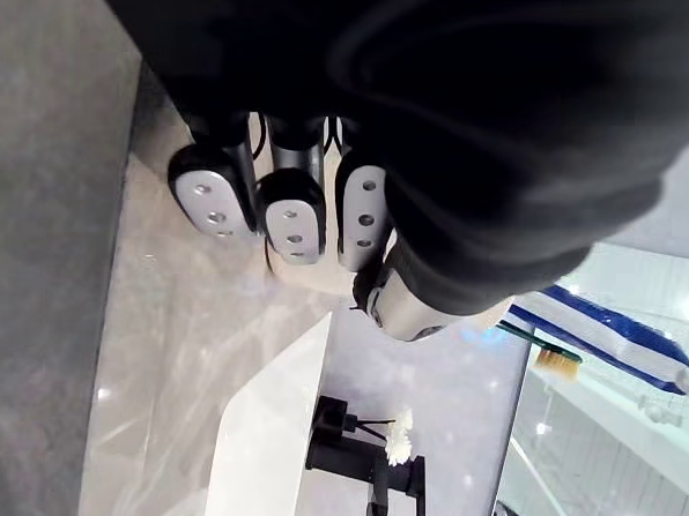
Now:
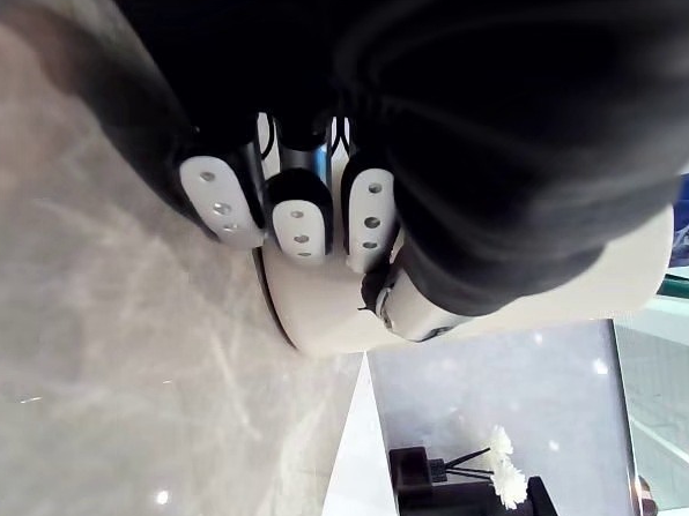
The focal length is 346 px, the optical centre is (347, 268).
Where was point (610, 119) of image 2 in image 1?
on the gripper
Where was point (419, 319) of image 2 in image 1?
on the gripper
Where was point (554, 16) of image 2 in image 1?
on the gripper
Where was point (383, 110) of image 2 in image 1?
on the gripper
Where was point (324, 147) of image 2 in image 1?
on the gripper
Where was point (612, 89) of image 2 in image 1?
on the gripper
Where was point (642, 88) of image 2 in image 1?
on the gripper
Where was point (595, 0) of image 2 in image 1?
on the gripper
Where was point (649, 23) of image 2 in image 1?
on the gripper
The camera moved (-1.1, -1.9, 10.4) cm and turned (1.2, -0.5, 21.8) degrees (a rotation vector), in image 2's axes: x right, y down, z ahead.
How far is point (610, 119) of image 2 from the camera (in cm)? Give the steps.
In image 1: it moves with the camera, so can't triangulate
Depth by eye ≈ 3.9 cm
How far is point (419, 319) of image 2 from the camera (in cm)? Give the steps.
In image 1: it moves with the camera, so can't triangulate
Depth by eye ≈ 8.7 cm
